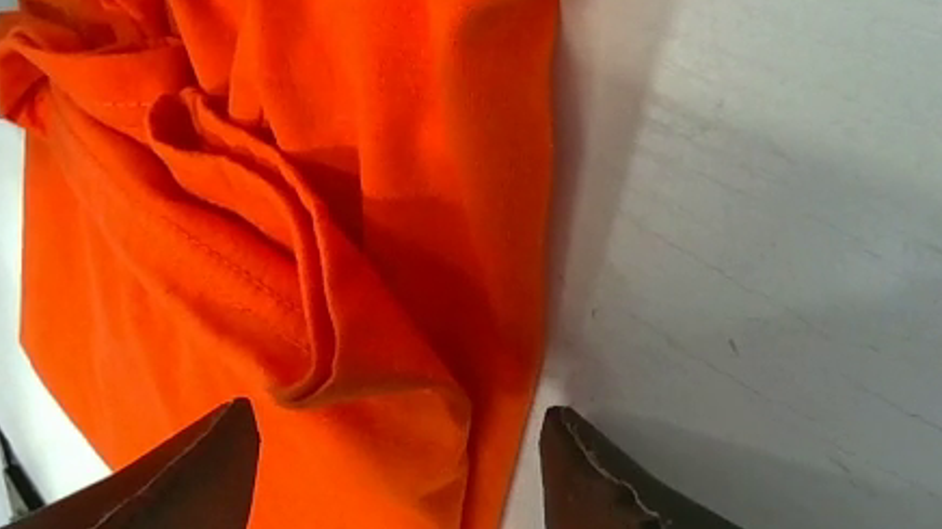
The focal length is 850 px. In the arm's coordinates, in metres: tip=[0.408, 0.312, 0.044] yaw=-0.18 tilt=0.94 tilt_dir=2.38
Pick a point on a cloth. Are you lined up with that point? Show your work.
Cloth: pixel (271, 59)
Spot straight below the gripper: (433, 408)
Offset right in the image ≈ -0.038 m
Offset up in the image ≈ 0.058 m
Image right, in the arm's axes = (cos(yaw), sin(yaw)) = (cos(-0.18), sin(-0.18)) = (0.984, -0.179)
Image up, in the arm's axes = (-sin(yaw), cos(yaw)) = (0.179, 0.984)
Move = offset right * image right + offset up * image up = -0.038 * (0.984, -0.179) + 0.058 * (0.179, 0.984) = (-0.027, 0.064) m
Target = tip + move = (0.408, 0.312) + (-0.027, 0.064) = (0.381, 0.376) m
Distance to move = sqrt((-0.027)^2 + 0.064^2) = 0.069 m
Lined up (within 0.02 m)? 0.069 >= 0.02, so no
